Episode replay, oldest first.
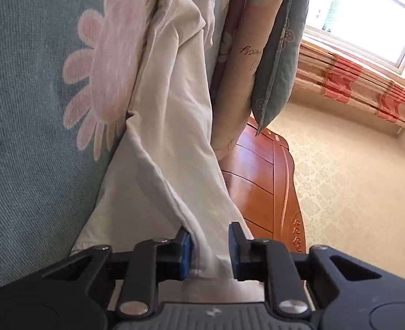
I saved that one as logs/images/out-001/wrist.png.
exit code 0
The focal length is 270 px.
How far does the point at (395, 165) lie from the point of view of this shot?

215 cm

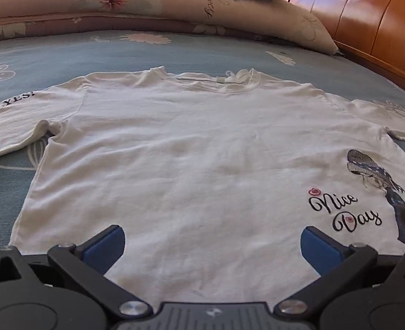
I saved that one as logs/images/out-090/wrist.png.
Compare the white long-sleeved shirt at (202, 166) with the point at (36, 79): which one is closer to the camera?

the white long-sleeved shirt at (202, 166)

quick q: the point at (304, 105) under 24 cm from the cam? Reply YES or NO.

NO

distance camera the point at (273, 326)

5 cm

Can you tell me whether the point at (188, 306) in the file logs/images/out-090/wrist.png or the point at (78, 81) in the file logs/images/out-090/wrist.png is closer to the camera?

the point at (188, 306) in the file logs/images/out-090/wrist.png

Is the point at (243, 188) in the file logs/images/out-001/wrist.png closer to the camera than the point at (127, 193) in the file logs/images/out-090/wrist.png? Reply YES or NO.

NO

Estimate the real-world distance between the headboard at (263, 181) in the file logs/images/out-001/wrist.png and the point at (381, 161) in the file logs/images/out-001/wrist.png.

150 cm

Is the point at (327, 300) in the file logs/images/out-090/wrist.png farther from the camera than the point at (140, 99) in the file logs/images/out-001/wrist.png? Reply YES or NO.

NO

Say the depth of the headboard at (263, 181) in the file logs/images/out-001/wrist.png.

151 cm

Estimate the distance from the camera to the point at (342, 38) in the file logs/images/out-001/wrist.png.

217 cm

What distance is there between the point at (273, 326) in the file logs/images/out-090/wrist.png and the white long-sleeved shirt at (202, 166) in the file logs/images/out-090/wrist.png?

19 cm

